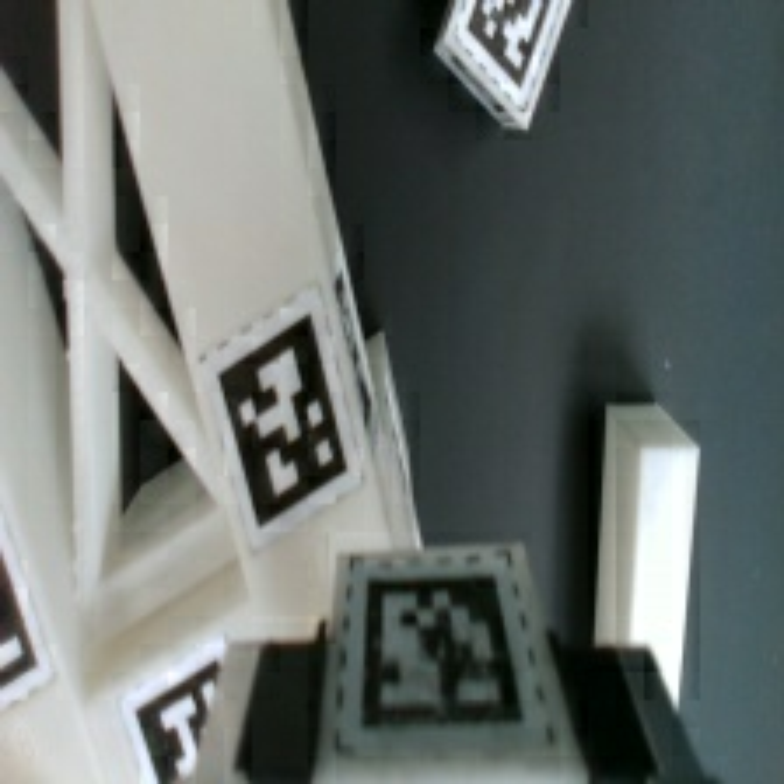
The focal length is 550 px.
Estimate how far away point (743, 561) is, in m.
0.23
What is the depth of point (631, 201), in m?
0.21
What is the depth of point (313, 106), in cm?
19.7
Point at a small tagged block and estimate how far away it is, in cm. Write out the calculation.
Pixel: (502, 50)
Edges: (444, 33), (547, 67)
Apparent size = √((547 − 444)² + (67 − 33)²) = 108 px
Physical size ≈ 3.2 cm
Distance from the camera = focal length × physical size ÷ apparent size = 550 × 3.2 ÷ 108 = 16.3 cm
